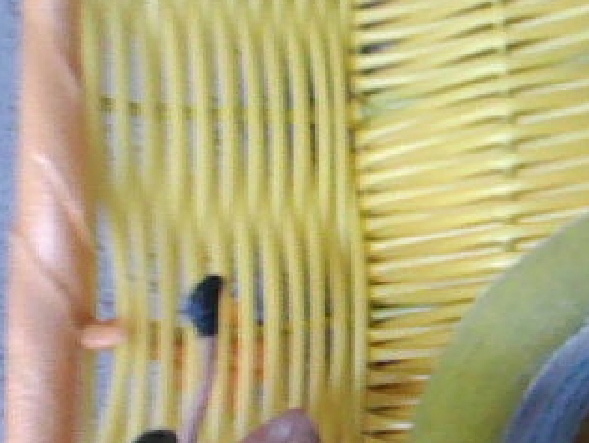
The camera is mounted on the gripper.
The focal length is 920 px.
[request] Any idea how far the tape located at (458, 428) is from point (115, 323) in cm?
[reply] ~7.4 centimeters.
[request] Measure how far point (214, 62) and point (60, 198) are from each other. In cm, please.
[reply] ~4.5 centimeters.
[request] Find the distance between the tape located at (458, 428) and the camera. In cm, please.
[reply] ~14.1 centimeters.
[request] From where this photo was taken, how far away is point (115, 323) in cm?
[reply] ~18.3 centimeters.
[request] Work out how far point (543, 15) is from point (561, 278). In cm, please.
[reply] ~8.3 centimeters.
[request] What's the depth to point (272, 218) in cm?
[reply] ~20.2 centimeters.
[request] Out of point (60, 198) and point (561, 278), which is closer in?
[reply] Point (561, 278).
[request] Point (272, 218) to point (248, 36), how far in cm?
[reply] ~4.1 centimeters.
